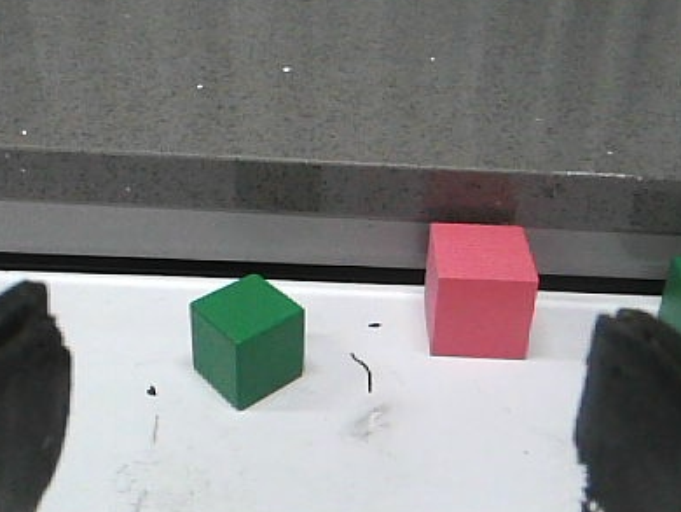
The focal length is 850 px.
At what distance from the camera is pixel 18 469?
0.330 ft

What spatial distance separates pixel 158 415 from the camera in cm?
48.8

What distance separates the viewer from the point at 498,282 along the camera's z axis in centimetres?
50.2

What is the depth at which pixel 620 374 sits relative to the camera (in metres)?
0.103

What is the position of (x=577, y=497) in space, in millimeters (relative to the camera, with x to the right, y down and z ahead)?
(120, 121, 455)

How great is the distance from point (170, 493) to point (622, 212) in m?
0.326

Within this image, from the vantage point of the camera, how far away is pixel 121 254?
0.591 m

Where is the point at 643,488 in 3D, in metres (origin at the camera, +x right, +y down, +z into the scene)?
(0.034, 0.026, 0.100)

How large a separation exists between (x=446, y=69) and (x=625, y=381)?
1.979 feet

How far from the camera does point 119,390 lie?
0.502m

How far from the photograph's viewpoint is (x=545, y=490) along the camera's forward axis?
0.457 metres

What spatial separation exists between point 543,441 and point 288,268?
0.205 metres

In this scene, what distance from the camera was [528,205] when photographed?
0.557 m

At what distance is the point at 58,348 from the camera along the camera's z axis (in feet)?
0.349

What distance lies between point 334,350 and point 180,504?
0.453ft

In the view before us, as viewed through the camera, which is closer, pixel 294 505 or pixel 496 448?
pixel 294 505

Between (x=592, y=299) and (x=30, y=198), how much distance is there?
0.382 m

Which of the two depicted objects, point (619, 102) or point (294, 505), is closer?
point (294, 505)

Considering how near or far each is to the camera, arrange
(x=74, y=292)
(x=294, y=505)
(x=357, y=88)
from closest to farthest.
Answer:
(x=294, y=505), (x=74, y=292), (x=357, y=88)

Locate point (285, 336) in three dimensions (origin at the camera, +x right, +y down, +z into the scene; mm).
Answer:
(-31, 44, 488)

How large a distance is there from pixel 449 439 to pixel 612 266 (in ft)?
0.613

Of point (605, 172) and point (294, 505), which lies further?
point (605, 172)

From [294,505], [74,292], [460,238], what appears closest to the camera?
[294,505]
